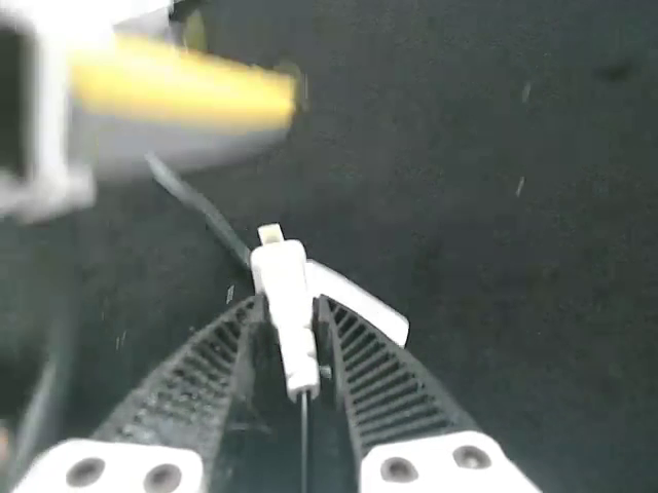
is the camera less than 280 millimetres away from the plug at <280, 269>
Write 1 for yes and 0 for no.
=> 1
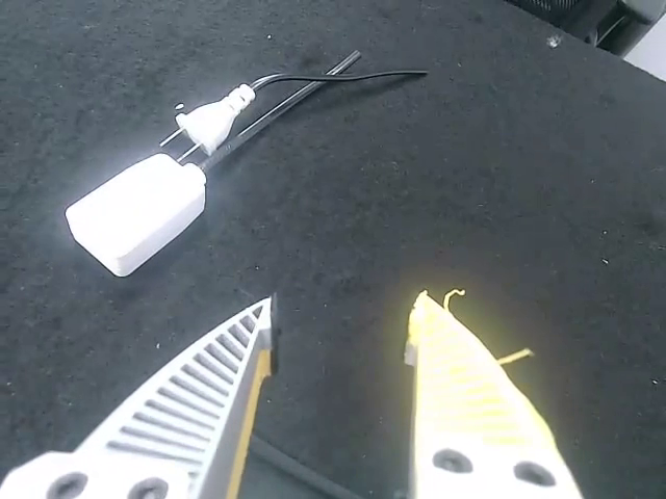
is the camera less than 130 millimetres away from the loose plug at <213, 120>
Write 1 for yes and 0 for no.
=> 0
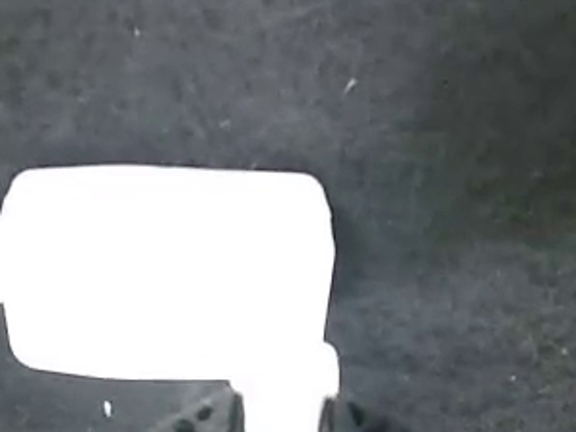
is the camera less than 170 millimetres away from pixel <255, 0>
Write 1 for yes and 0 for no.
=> 1
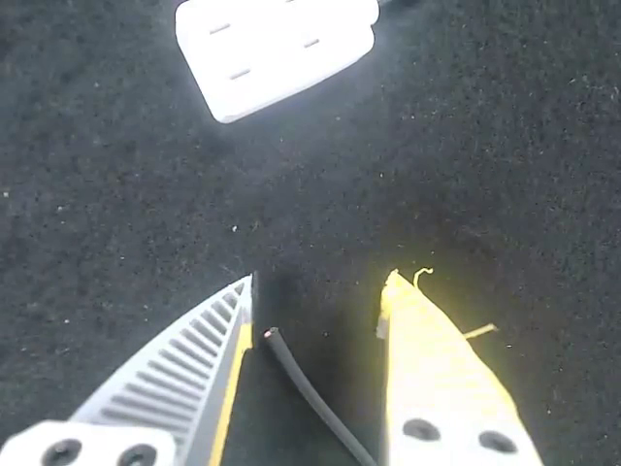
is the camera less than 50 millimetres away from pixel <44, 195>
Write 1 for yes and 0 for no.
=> 0
